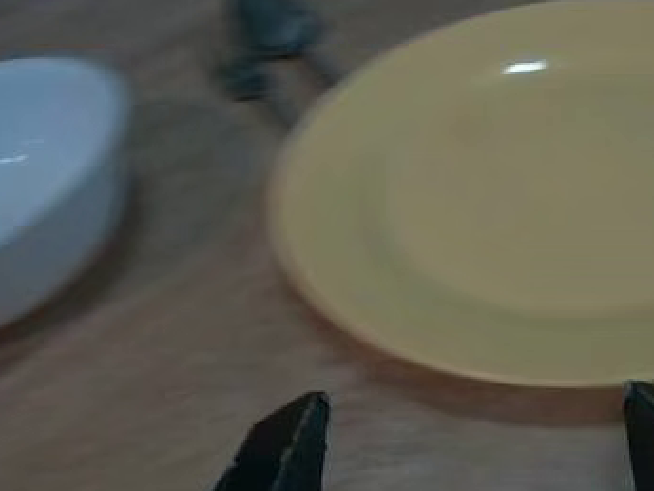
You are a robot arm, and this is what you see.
Distance of point column 470, row 290 from camera < 60 cm? (yes/no) -> Yes.
Depth to point column 424, row 257, please. -> About 25.8 cm.
How distant is point column 449, row 42 from point column 468, row 210? -> About 10.2 cm.
Give me the direct distance from point column 118, row 404 to point column 470, row 290. -> About 11.8 cm.
